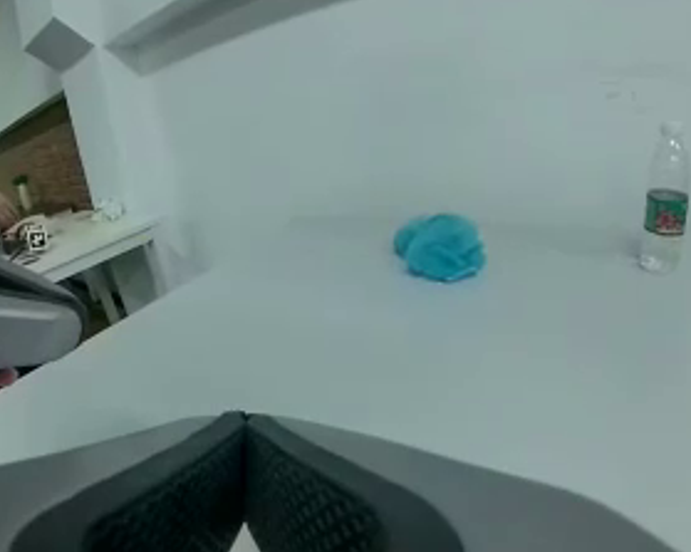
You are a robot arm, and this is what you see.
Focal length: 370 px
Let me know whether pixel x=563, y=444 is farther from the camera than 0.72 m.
No.
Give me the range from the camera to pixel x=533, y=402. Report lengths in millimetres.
Roughly 365 mm from the viewpoint.
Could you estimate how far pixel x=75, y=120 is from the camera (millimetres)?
That's 1310 mm.
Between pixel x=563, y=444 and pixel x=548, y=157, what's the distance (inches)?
That's roughly 28 in.
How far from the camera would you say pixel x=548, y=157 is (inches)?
32 in.
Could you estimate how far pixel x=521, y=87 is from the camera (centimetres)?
78 cm, roughly.
